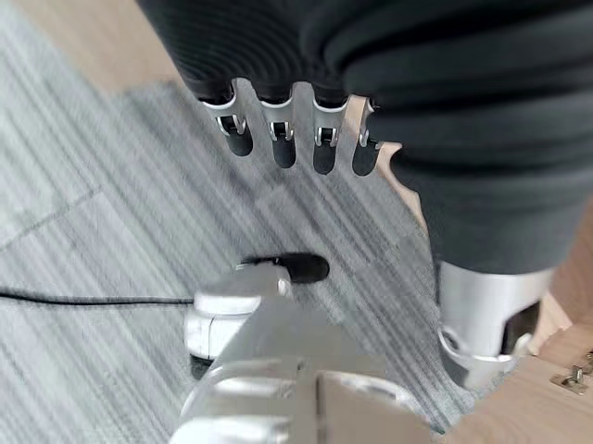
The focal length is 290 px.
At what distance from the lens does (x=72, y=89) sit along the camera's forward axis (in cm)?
61.8

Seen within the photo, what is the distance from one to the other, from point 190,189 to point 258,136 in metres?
0.188

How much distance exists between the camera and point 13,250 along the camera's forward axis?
579 millimetres

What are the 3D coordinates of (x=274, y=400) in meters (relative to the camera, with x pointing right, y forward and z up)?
(-0.012, 0.128, -0.072)

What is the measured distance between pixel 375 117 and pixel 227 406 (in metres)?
0.128

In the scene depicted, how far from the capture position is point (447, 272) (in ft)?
0.226

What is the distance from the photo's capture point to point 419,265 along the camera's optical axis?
0.643 meters

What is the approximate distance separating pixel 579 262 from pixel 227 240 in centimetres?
71.6

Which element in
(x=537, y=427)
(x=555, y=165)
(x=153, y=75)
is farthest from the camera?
(x=153, y=75)

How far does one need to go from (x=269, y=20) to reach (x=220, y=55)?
0.021 m

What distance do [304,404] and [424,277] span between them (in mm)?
581

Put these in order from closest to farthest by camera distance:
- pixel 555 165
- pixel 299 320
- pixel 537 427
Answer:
pixel 555 165
pixel 299 320
pixel 537 427

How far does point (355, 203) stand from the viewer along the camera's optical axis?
0.645m

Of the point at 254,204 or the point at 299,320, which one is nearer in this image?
the point at 299,320

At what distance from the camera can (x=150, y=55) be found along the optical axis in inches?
20.64

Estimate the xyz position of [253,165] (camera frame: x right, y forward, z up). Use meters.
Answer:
(-0.109, 0.634, 0.161)

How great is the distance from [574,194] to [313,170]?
24.26 inches

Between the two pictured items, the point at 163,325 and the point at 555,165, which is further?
the point at 163,325

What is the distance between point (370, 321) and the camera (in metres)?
0.622

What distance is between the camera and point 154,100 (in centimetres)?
62.9

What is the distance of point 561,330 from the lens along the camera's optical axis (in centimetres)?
57.6

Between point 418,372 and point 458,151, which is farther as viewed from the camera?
point 418,372

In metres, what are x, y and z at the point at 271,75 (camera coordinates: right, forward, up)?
(-0.009, 0.079, 0.044)
